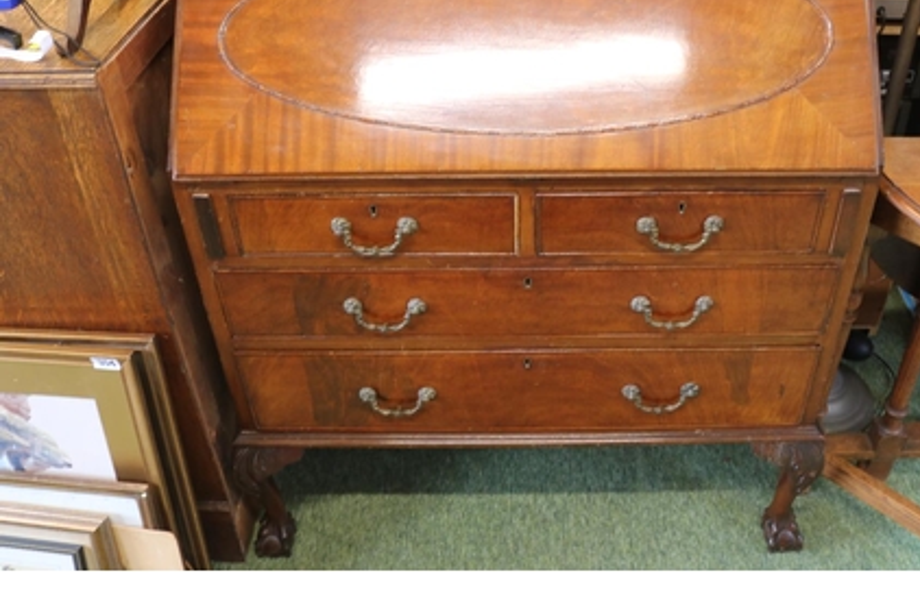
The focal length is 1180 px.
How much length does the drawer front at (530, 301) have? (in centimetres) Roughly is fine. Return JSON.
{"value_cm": 81}
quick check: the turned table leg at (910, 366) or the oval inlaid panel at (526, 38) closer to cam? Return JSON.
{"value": "oval inlaid panel"}
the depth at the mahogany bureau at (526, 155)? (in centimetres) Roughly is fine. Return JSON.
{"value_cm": 145}
